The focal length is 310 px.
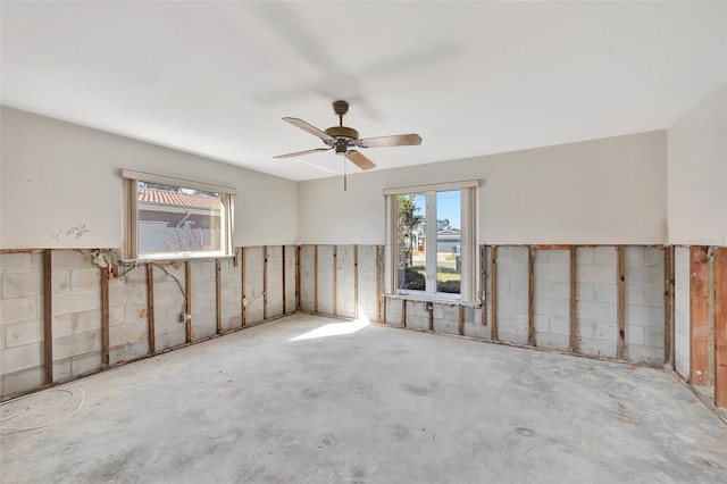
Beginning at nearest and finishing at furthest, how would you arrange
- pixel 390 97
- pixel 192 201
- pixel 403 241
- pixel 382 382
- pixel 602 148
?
pixel 390 97
pixel 382 382
pixel 602 148
pixel 192 201
pixel 403 241

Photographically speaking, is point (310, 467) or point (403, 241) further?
point (403, 241)

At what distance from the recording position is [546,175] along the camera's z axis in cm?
397

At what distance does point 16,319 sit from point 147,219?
4.88 feet

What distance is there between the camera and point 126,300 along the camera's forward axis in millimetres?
3590

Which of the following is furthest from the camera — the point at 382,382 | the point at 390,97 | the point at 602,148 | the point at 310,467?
the point at 602,148

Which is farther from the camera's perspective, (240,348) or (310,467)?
(240,348)

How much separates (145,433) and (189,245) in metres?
2.66

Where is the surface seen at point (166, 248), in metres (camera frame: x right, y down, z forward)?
(-2.61, 0.08, 4.09)

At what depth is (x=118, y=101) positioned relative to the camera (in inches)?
104

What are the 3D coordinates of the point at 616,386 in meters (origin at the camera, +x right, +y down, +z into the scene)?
(2.44, 1.40, 2.97)

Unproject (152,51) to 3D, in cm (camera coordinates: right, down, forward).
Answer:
(-134, -121, 196)

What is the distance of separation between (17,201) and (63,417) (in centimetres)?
194

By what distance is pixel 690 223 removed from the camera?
289cm

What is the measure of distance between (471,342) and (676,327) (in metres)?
2.14

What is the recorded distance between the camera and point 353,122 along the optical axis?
10.1 ft

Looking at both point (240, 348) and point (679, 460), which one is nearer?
point (679, 460)

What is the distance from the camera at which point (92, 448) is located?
209 cm

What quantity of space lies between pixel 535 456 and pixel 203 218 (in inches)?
183

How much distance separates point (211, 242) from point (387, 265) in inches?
110

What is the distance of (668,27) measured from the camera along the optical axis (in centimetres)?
175

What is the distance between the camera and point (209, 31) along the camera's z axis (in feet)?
5.82

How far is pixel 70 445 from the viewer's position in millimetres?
2117
